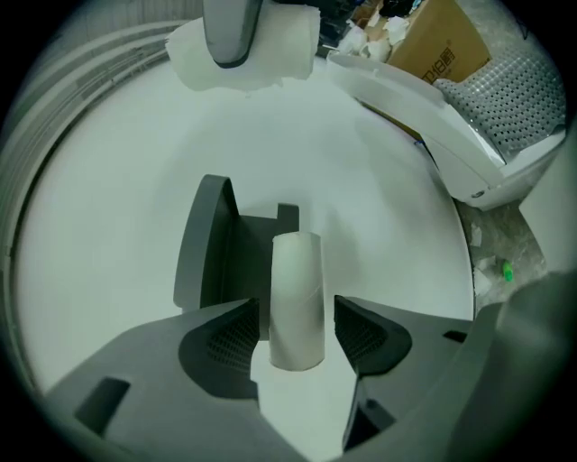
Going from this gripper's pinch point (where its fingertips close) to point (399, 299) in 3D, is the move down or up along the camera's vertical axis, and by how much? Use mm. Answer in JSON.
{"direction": "down", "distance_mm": 74}

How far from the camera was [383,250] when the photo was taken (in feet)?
0.719

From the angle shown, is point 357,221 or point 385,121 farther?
point 385,121

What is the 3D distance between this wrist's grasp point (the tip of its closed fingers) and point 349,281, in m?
0.116

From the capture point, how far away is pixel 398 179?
292 millimetres

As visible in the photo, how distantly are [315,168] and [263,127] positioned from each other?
153 millimetres

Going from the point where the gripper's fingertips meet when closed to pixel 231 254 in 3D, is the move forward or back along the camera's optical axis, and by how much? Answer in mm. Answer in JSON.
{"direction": "forward", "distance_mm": 54}

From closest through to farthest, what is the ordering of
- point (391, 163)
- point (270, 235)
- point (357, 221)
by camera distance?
point (270, 235)
point (357, 221)
point (391, 163)

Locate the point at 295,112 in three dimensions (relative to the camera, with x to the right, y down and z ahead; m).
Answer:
(0.012, -0.315, 0.296)

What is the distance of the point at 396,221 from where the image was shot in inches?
9.81

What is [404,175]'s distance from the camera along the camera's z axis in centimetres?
30.3

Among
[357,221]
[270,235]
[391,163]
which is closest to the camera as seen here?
[270,235]

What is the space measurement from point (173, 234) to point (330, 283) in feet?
0.771

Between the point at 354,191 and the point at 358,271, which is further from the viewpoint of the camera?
the point at 354,191

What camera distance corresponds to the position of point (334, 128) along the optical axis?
30.1 centimetres

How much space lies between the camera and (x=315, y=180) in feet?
0.770

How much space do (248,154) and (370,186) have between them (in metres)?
0.256

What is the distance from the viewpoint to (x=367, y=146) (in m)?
0.302

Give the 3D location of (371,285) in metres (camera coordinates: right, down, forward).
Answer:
(0.132, 0.090, 0.193)

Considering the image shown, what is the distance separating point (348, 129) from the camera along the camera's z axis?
312mm

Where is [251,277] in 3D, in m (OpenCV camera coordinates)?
(-0.048, 0.059, 0.161)

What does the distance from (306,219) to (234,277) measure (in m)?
0.128

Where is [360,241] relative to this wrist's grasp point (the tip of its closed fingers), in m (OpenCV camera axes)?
(0.110, -0.034, 0.106)

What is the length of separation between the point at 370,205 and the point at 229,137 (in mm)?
314

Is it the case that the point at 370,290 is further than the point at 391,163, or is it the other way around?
the point at 391,163

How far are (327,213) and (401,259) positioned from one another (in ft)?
0.586

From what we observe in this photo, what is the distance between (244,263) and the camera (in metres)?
0.165
